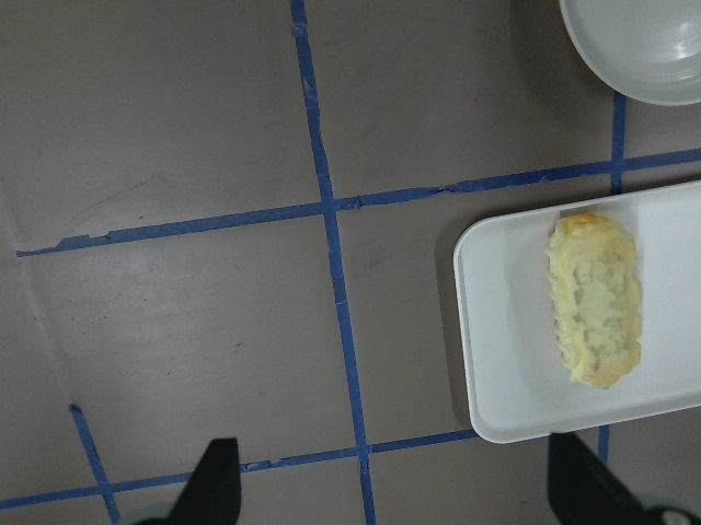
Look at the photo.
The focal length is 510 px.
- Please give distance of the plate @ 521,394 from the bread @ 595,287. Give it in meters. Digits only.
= 0.133
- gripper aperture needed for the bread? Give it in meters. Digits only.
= 0.067
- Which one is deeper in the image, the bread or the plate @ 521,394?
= plate
